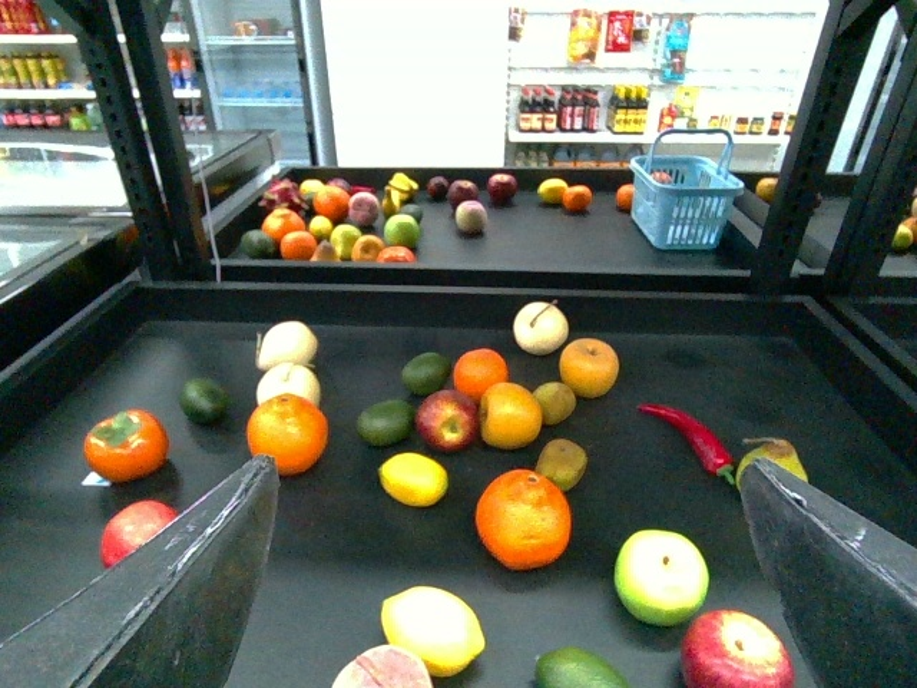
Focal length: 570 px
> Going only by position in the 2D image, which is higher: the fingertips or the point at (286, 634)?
the fingertips
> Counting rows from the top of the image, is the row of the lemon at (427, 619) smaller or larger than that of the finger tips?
larger
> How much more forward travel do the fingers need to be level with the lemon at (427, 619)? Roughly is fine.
23cm
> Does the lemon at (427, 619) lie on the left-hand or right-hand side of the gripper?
left
